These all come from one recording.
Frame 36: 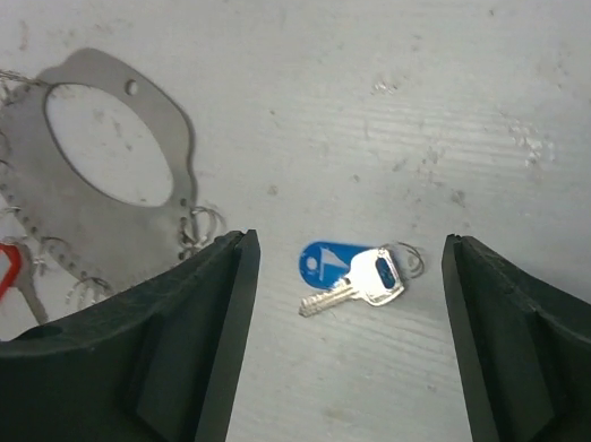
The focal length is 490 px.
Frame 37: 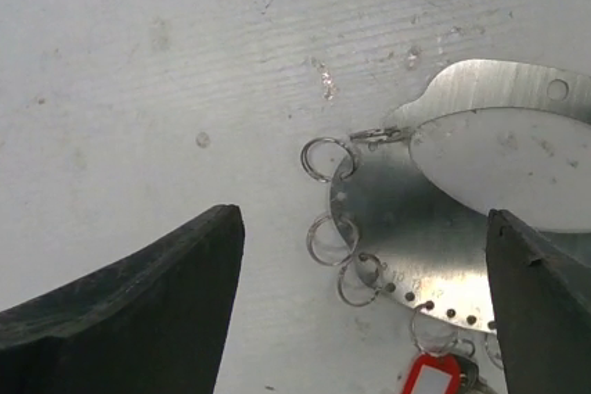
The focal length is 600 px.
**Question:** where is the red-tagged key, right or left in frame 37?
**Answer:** right

